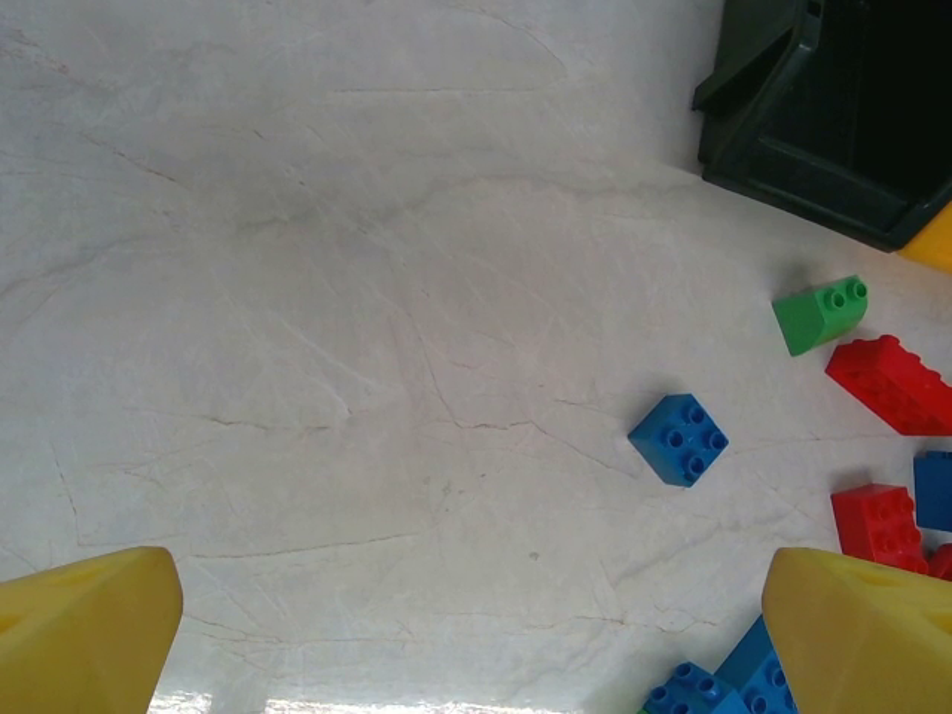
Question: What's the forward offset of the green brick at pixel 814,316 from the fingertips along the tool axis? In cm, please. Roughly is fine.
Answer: 20 centimeters from the fingertips.

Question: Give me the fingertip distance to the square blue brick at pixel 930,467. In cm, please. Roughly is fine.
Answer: Estimated at 35 centimeters.

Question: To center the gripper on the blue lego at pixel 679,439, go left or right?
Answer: Should be right.

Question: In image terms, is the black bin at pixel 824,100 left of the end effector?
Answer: no

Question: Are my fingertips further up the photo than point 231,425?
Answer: No.

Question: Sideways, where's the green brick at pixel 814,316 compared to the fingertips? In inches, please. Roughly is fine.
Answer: 7 inches right, roughly.

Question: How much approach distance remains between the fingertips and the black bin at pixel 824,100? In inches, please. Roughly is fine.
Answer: The black bin at pixel 824,100: 12 inches.

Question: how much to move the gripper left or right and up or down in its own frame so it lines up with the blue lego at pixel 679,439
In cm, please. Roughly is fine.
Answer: To center the blue lego at pixel 679,439 on the tool axis, the gripper moves 10 centimeters right and 8 centimeters down.

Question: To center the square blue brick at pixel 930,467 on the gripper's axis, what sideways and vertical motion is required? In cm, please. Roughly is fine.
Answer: Move the gripper 26 centimeters right and 12 centimeters down.

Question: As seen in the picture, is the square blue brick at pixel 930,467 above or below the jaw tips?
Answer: In the picture, the square blue brick at pixel 930,467 is above the jaw tips.

